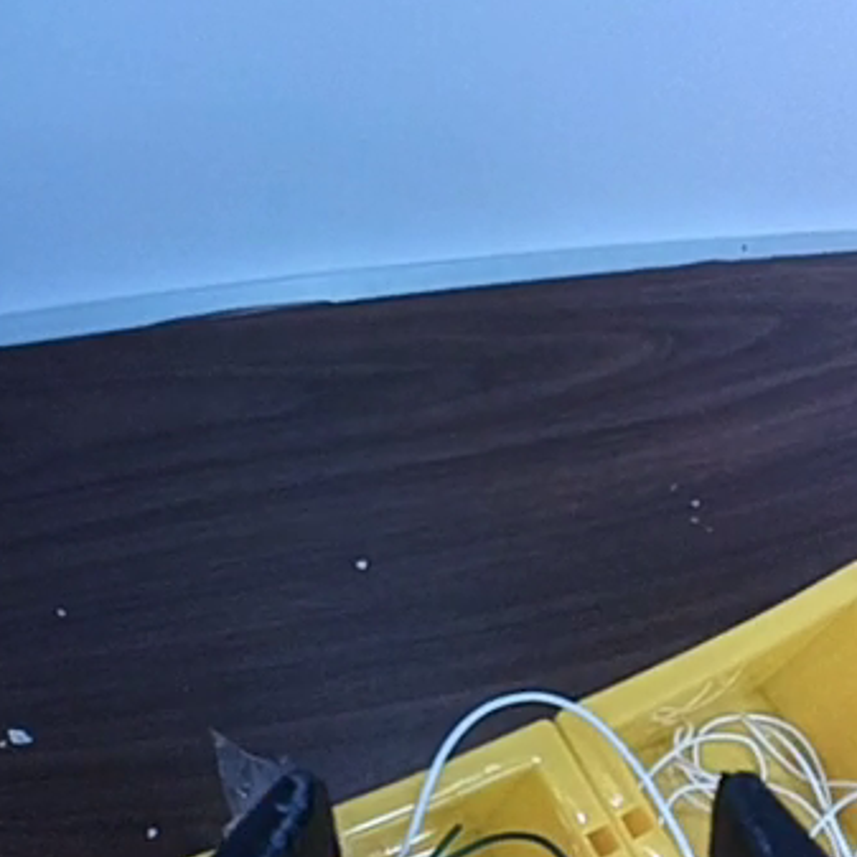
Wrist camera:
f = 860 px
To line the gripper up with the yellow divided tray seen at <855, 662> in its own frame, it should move 10.9 cm to the right and 10.4 cm down.
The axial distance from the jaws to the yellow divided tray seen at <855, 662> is 13.1 cm.
